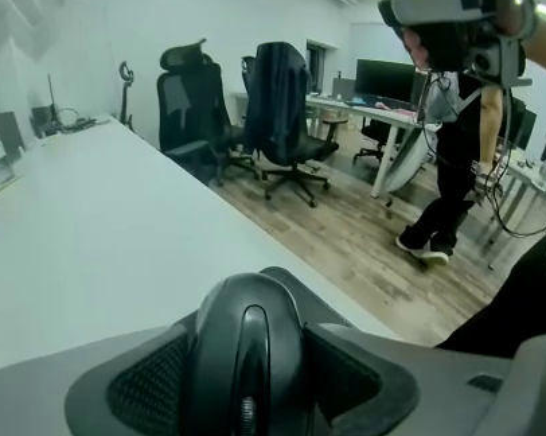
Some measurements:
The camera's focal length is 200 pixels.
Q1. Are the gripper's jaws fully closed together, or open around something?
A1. Open around an object

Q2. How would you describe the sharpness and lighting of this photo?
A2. The room is brightly lit, but the picture is somewhat soft and blurry.

Q3. The spot at column 257, row 93 is how far from the camera? A rough figure will do.
A3. 124cm

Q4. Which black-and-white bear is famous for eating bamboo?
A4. The giant panda

Q5. So how far away from us is the black computer mouse at column 248, row 384 in this picture? A rough figure will do.
A5. 8cm

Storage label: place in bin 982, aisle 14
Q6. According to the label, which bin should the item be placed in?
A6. Bin 982

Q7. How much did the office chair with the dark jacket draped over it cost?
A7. Can't tell from the photo

